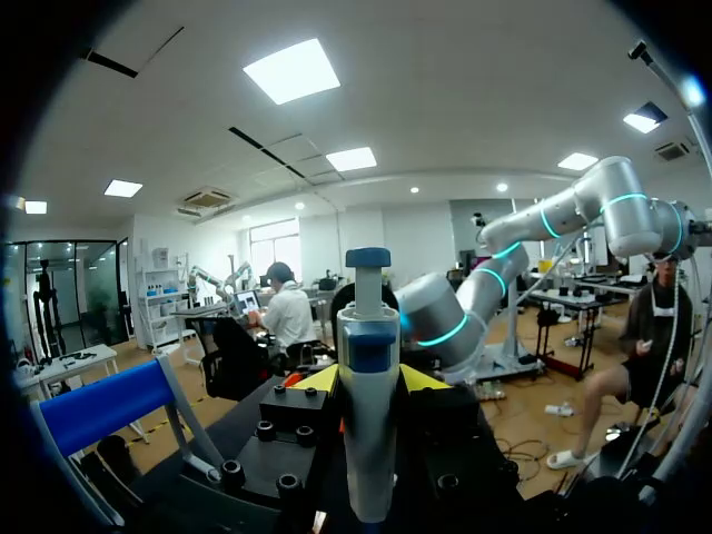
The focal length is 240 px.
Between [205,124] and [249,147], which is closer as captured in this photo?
[205,124]

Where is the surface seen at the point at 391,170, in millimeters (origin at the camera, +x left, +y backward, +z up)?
(-382, -3513, 1728)

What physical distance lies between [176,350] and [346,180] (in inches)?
161.22

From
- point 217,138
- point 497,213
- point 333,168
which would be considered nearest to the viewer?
point 217,138

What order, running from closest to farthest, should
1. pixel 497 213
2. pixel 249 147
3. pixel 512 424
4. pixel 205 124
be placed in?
pixel 512 424, pixel 205 124, pixel 249 147, pixel 497 213

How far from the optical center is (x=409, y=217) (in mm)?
5148

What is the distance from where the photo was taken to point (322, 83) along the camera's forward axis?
135.7 cm

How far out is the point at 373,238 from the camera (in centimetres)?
524.0

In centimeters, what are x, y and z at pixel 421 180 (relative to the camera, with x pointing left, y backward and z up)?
(-92.7, -376.2, 168.1)

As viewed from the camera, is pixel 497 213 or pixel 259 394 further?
pixel 497 213

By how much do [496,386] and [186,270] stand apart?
17.567 ft

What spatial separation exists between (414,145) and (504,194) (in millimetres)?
3036

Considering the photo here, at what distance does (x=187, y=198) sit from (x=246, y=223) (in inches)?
83.75

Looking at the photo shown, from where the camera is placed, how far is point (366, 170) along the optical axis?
3.426 meters

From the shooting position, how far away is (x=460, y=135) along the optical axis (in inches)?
91.55

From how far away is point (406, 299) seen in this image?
15.00 inches

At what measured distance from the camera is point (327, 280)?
322.1 centimetres

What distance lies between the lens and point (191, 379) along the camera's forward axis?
6.608ft

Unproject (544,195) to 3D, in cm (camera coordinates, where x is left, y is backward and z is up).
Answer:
(-421.9, -420.3, 197.8)

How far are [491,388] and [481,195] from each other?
14.173ft

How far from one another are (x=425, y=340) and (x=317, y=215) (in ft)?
17.525

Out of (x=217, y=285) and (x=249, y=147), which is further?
(x=217, y=285)

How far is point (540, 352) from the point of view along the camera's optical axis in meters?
2.130
